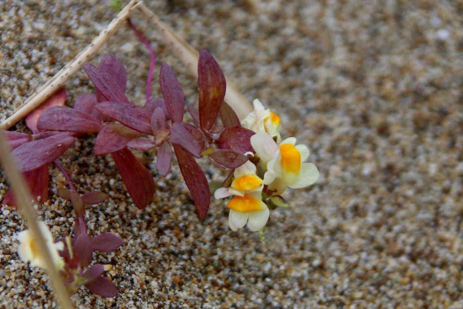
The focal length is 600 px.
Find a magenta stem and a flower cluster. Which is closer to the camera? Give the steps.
Magenta stem: at (151, 57), depth ≈ 15.1 cm
Flower cluster: at (268, 174), depth ≈ 10.6 cm
Comparison: 10.6 < 15.1
Closer: flower cluster
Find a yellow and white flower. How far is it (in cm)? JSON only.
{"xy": [245, 198], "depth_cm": 10.9}
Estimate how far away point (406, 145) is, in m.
0.159
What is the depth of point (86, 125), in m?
0.112
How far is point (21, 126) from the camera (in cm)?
12.3
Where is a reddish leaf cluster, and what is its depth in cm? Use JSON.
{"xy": [85, 260], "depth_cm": 10.7}
